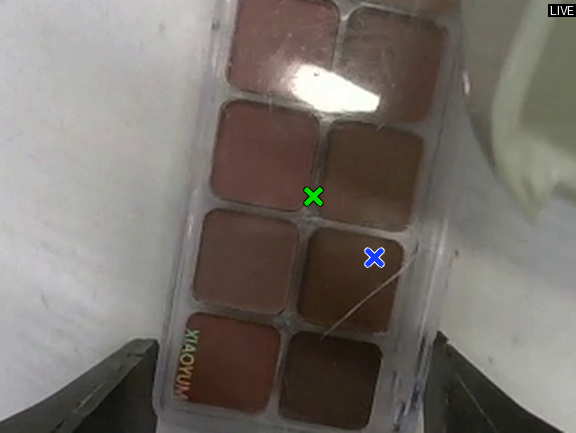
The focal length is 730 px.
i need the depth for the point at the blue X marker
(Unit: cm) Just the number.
14.8

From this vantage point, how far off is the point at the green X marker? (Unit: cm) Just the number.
14.7

